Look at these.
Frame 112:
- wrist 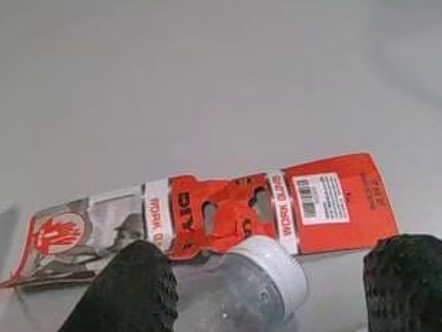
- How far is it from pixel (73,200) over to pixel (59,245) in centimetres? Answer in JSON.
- {"answer_cm": 3.1}
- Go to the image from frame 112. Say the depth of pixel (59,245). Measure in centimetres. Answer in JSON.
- {"answer_cm": 25.3}
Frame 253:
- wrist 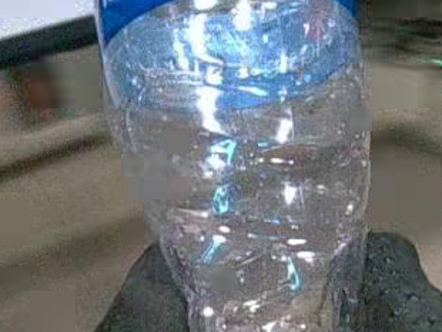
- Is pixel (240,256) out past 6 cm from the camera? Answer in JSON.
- {"answer": true}
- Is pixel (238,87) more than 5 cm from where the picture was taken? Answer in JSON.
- {"answer": true}
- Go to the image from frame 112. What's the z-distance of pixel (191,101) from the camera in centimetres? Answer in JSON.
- {"answer_cm": 31.6}
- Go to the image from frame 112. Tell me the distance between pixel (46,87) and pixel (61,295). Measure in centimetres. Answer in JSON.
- {"answer_cm": 16.6}
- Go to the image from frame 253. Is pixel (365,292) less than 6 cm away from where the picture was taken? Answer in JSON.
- {"answer": false}
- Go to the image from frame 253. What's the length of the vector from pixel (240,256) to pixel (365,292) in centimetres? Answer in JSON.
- {"answer_cm": 1.9}
